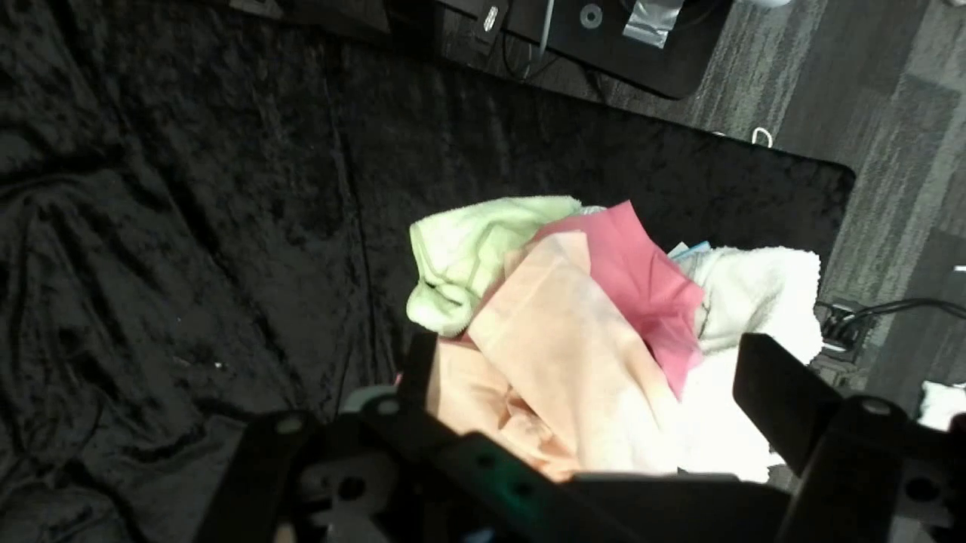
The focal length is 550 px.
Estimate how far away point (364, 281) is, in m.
0.48
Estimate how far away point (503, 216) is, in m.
0.43
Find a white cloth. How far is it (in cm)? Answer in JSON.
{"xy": [759, 283], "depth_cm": 43.1}
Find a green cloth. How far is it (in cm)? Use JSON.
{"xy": [464, 238], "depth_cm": 43.2}
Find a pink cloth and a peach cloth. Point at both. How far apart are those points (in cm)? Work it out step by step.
Pink cloth: at (655, 296), depth ~ 42.0 cm
Peach cloth: at (555, 381), depth ~ 37.7 cm
Offset across the image ~ 9.9 cm
Depth offset = 42.0 - 37.7 = 4.3 cm
Distance = sqrt(offset across the image**2 + depth offset**2) = sqrt(9.9**2 + 4.3**2) = 10.8 cm
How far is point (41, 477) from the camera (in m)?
0.48
